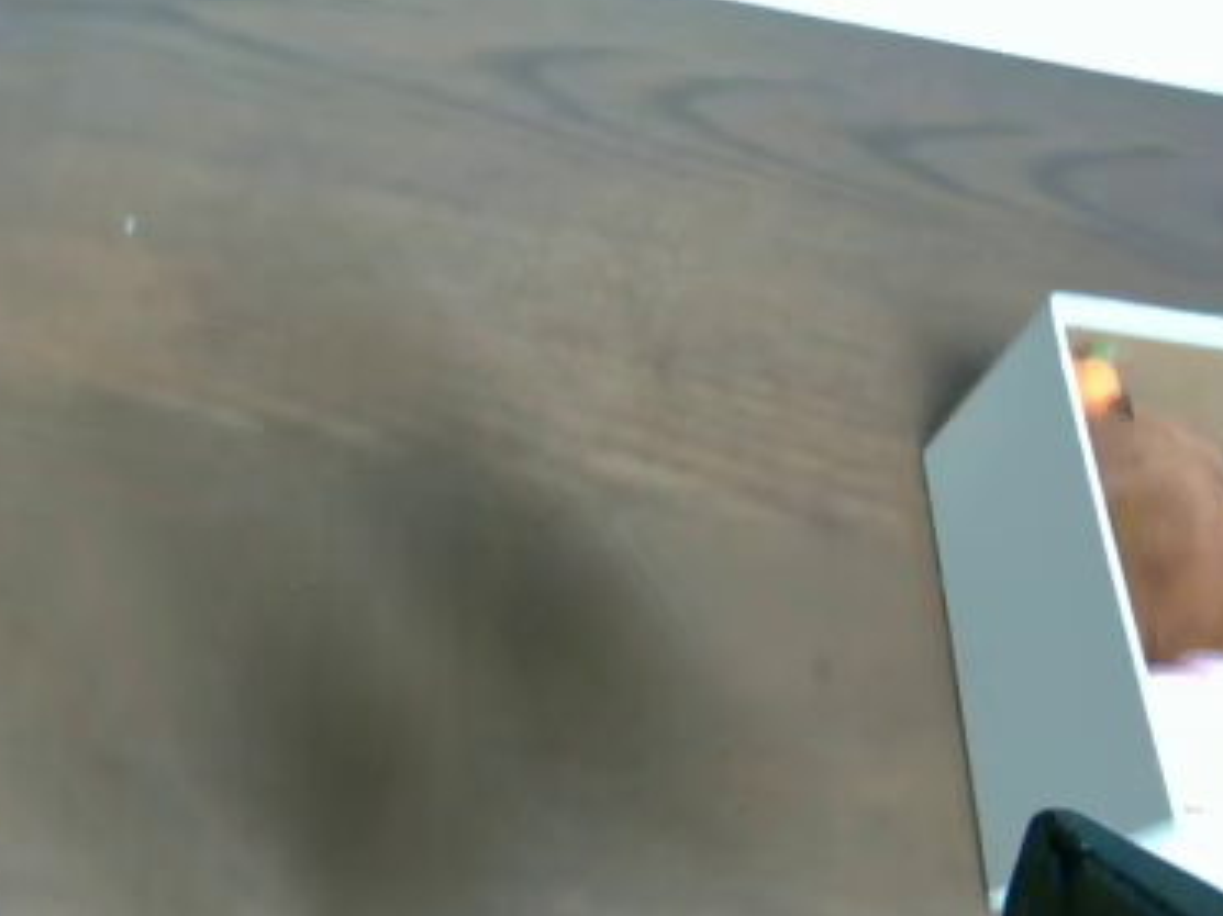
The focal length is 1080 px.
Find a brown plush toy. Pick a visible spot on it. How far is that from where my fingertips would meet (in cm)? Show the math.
Where the fingertips would meet: pixel (470, 868), depth ≈ 9.5 cm
Brown plush toy: pixel (1188, 518), depth ≈ 33.4 cm
Forward = object depth - fingertip depth = 33.4 - 9.5 = 23.9 cm
Right of the fingertips ≈ 22.4 cm
Down from the fingertips ≈ -2.5 cm
Total distance = √(forward² + right² + down²) = √(23.9² + 22.4² + (-2.5)²) = 32.9 cm
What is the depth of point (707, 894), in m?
0.354
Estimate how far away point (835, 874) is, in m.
0.361
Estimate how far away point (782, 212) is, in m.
0.524
